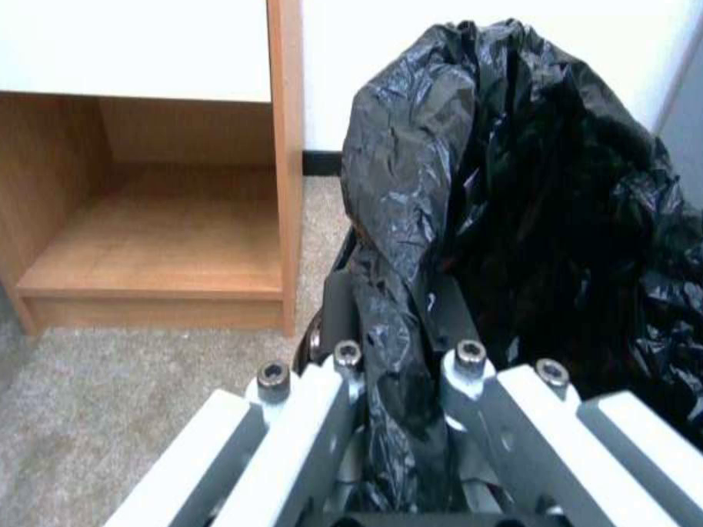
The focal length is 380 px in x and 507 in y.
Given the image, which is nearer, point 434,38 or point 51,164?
point 434,38

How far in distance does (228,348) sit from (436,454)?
20.64 inches

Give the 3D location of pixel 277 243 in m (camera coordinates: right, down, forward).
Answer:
(-0.120, -0.025, 0.612)

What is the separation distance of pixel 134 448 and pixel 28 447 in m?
0.125

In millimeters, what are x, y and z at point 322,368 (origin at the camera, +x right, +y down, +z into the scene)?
(-8, 21, 100)

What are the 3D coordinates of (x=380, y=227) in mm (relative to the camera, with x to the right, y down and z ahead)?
(9, -8, 114)

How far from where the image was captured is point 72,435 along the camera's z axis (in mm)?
465

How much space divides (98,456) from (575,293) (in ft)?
1.719

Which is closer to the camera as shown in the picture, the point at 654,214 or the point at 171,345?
the point at 654,214

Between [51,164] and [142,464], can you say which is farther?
[51,164]

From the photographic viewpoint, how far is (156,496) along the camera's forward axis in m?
0.065

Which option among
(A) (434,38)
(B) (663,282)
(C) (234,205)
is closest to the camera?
(A) (434,38)

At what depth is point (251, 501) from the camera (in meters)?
0.064

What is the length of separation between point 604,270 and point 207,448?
0.186 m

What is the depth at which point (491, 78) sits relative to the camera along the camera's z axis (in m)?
0.146

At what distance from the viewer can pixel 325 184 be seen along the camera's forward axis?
0.897m

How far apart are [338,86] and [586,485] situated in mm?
816

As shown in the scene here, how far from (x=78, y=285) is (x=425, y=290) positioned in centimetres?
58.2

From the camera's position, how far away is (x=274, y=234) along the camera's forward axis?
0.626 meters

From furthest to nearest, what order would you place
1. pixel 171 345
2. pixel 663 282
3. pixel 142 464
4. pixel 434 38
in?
pixel 171 345 → pixel 142 464 → pixel 663 282 → pixel 434 38

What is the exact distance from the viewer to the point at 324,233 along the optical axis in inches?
30.88

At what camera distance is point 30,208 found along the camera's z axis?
21.22 inches

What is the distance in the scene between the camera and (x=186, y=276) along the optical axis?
0.552 meters
